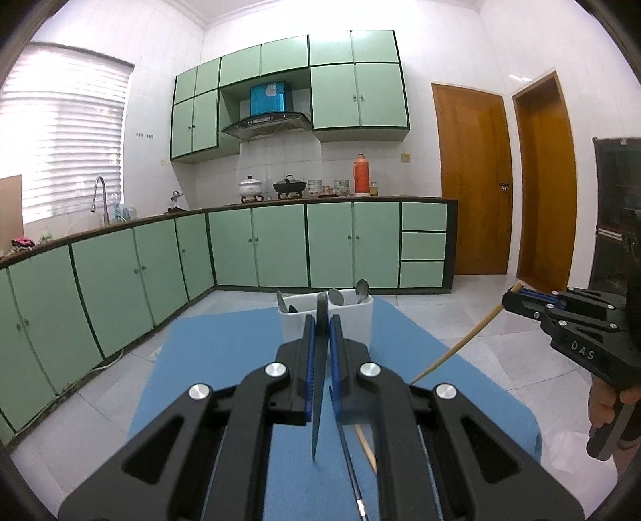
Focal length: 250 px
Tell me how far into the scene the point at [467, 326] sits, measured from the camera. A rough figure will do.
1.4 m
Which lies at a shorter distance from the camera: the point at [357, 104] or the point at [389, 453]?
the point at [389, 453]
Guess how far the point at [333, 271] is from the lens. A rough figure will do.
2.0 m
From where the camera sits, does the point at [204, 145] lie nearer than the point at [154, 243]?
nope
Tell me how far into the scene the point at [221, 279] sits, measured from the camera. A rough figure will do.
2.2 m
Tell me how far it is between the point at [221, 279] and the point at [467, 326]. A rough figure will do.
2.1 m
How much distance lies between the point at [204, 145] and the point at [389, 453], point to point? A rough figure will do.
2.6 m
